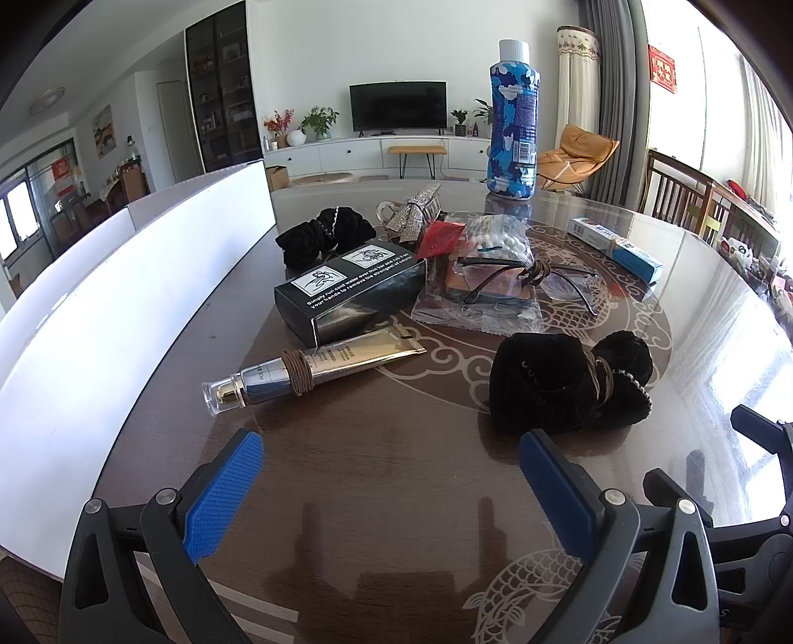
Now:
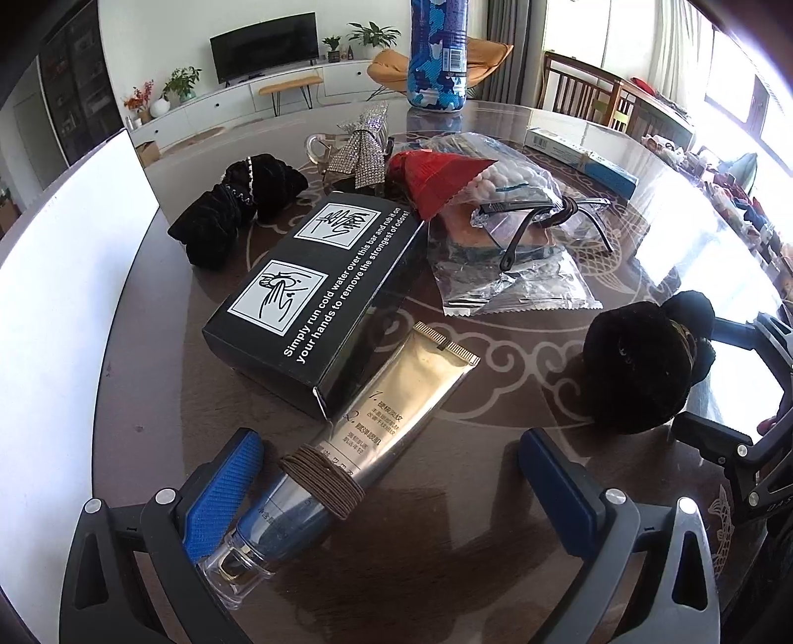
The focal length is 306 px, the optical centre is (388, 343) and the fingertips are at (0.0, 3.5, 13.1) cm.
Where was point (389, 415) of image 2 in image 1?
[348, 353]
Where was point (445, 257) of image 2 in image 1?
[433, 291]
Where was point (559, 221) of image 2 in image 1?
[534, 281]
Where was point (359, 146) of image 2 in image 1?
[408, 214]
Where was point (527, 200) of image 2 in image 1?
[497, 258]
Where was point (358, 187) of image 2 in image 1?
[401, 241]
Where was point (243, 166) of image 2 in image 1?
[332, 211]
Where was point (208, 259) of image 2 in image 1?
[294, 263]
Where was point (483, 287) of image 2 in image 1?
[447, 310]
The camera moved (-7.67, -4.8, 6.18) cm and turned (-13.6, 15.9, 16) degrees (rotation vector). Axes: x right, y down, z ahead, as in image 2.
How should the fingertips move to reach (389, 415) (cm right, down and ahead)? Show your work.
Match in image 1: (348, 353)
Lens distortion: small
Without the rotation = (348, 353) rotated by (13.6, -15.9, -16) degrees = (249, 302)
Parallax in x = 249 − 389 = -140 px
Pixels from centre = 249 − 388 = -139 px
Depth = (focal length × move right − pixels from centre × move ahead) / parallax = (306 × (-7.67) − (-139) × 6.18) / (-140) = (-2347.02 − (-859.02)) / (-140) = -1488 / (-140) = 10.6 cm
Right of the camera = (x − centre x) × depth / focal length = (389 − 388) × 10.6 / 306 = 0.0 cm
Down from the camera = (y − centre y) × depth / focal length = (415 − 343) × 10.6 / 306 = 2.5 cm
From the fingertips = (right, down, depth) − fingertips = (0.0, 2.5, 10.6) − (0.0, 3.5, 13.1) = (0.0, -1.0, -2.5) cm
Between the fingers? maybe
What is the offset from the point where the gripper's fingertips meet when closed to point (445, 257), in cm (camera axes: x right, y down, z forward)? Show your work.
Match in image 1: (433, 291)
Lens distortion: small
Without the rotation = (433, 291) rotated by (13.6, -15.9, -16) degrees = (320, 212)
Parallax in x = 320 − 445 = -125 px
Pixels from centre = 320 − 388 = -68 px
Depth = (focal length × move right − pixels from centre × move ahead) / parallax = (306 × (-7.67) − (-68) × 6.18) / (-125) = (-2347.02 − (-420.24)) / (-125) = -1926.78 / (-125) = 15.4 cm
Right of the camera ≈ 3.0 cm
Down from the camera ≈ -4.5 cm
From the fingertips = (right, down, depth) − fingertips = (3.0, -4.5, 15.4) − (0.0, 3.5, 13.1) = (3.0, -8.0, 2.3) cm
Between the fingers? no
